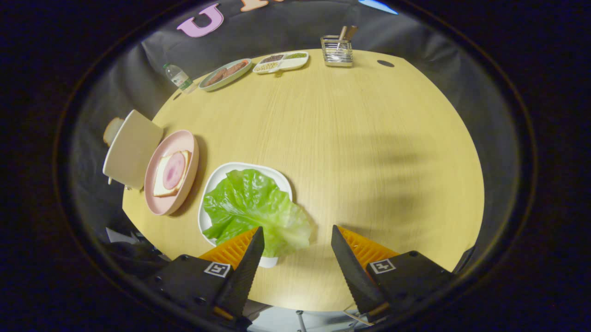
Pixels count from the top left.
As the crow flies, the point at (403,160) to the lettuce seen at (256,210) is two hundred sixteen millimetres.
The distance from the point at (264,170) to the point at (249,215) is seventy millimetres.
The photo places the point at (264,170) at a depth of one hundred ninety-seven millimetres.
The range from the camera to the lettuce seen at (256,210) is one hundred seventy-five millimetres.
